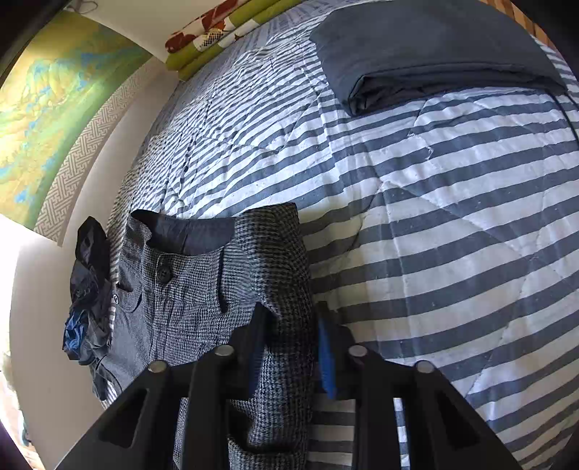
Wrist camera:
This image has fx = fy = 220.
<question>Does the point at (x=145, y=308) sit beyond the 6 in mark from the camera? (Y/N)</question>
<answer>Y</answer>
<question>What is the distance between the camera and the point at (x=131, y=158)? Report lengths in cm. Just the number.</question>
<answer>81.1</answer>
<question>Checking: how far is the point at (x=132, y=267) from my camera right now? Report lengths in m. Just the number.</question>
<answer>0.280</answer>
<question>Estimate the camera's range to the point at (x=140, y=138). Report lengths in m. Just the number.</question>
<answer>0.852</answer>
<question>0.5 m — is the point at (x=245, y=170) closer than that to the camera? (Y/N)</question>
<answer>Y</answer>
